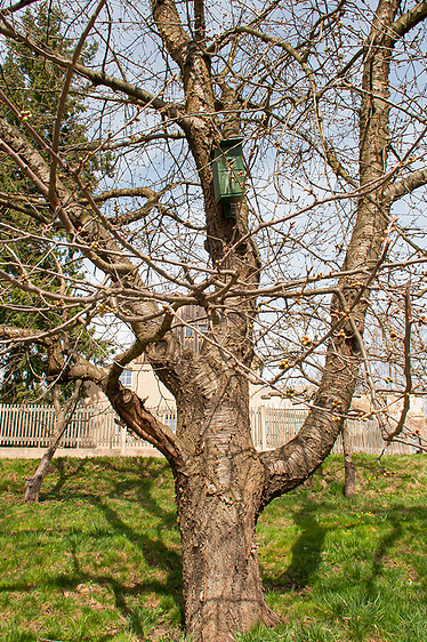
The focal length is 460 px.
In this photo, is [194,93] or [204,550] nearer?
[204,550]

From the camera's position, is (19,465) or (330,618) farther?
(19,465)

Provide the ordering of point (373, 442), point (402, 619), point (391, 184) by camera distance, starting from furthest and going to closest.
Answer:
point (373, 442), point (391, 184), point (402, 619)

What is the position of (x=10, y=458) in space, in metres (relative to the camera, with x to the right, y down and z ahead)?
(-4.79, 3.25, 11.08)

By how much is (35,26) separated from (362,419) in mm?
4539

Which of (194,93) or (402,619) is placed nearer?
(402,619)

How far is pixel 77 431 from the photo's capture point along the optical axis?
12.2 metres

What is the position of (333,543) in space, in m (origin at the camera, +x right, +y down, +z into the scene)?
(1.42, 2.61, 5.45)

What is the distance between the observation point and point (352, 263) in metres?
4.06

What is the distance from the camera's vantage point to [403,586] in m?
4.29

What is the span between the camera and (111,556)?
18.2ft

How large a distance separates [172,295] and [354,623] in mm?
2965

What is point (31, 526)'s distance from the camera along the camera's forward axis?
6.54 metres

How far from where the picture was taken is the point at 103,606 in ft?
15.0

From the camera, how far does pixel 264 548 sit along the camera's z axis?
575 centimetres

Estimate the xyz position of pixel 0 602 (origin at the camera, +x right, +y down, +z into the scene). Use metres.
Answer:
(-2.00, 2.65, 4.43)

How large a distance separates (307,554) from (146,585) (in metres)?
1.85

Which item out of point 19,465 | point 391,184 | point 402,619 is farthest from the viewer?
point 19,465

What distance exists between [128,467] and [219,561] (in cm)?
755

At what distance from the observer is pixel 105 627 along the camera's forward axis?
13.6 ft

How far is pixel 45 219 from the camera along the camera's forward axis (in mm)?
3834

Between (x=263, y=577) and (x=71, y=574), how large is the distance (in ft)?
6.83

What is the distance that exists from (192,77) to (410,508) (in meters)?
6.57
